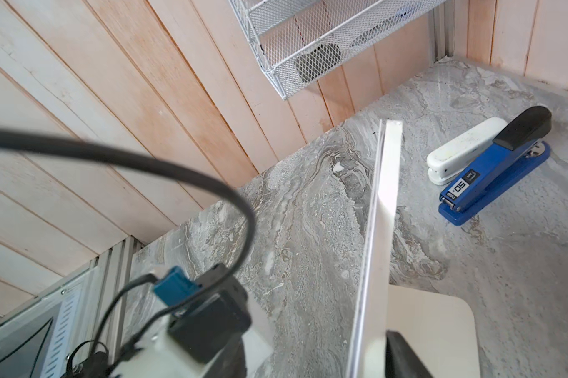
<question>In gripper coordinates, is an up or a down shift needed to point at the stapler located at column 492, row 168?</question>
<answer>down</answer>
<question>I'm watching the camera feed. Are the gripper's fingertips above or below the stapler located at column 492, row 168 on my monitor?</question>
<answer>below</answer>
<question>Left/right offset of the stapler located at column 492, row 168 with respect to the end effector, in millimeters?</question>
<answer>right: 191</answer>
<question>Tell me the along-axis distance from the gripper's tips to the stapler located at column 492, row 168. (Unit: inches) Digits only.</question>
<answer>8.9</answer>
